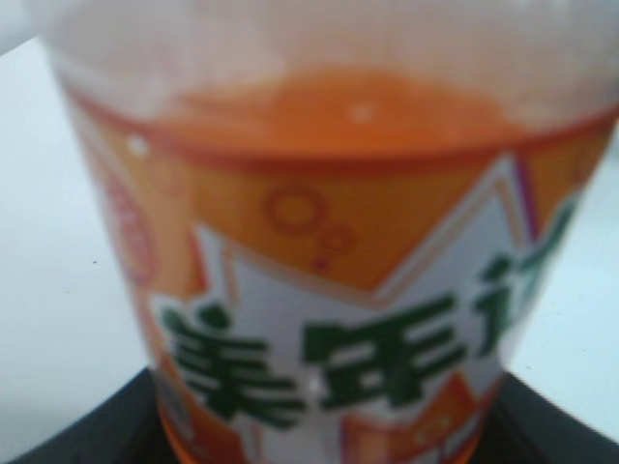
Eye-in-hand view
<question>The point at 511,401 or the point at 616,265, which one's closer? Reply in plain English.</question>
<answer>Going with the point at 511,401.</answer>
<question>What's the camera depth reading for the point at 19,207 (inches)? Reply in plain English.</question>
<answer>About 10.5 inches from the camera.</answer>
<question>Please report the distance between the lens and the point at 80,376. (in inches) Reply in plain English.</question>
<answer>It's 7.6 inches away.</answer>
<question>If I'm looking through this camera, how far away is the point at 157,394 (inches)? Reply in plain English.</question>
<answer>That's 3.4 inches.</answer>
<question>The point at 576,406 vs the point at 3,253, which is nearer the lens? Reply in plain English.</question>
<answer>Closer: the point at 576,406</answer>
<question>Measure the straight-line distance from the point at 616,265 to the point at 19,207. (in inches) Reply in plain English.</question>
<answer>Roughly 12.4 inches in a straight line.</answer>
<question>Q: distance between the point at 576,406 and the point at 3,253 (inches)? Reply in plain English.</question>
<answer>Approximately 10.5 inches.</answer>
